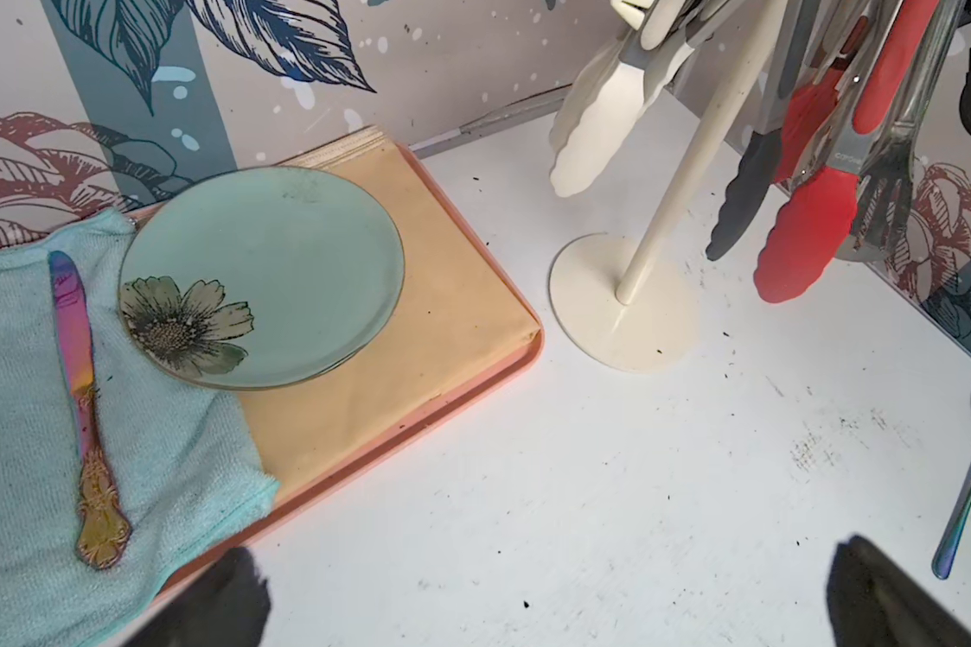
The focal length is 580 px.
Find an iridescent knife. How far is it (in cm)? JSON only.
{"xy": [105, 529], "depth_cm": 33.2}
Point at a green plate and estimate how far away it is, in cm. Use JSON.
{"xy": [261, 269], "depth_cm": 45.6}
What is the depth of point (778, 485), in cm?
45.6
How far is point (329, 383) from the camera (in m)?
0.416
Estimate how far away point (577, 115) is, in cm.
34.4
